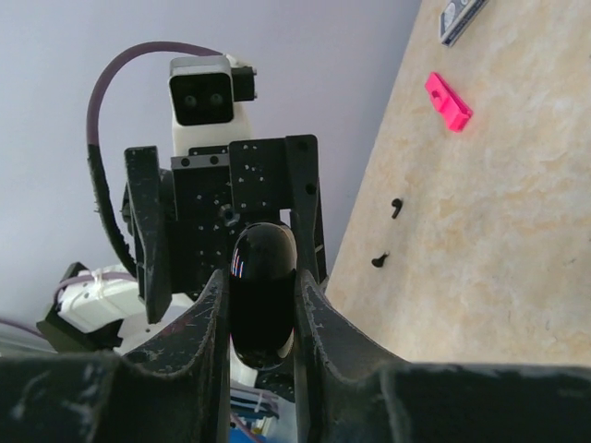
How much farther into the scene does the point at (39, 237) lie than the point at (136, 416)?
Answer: 75.2 cm
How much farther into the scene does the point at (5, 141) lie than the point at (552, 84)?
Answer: 36.0 cm
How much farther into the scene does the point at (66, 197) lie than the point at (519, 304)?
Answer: 43.2 cm
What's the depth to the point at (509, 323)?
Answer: 34.9 cm
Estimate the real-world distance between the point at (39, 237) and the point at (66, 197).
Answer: 10.1 cm
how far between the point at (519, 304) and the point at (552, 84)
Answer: 20.6 cm
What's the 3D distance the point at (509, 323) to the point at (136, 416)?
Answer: 38.1 cm
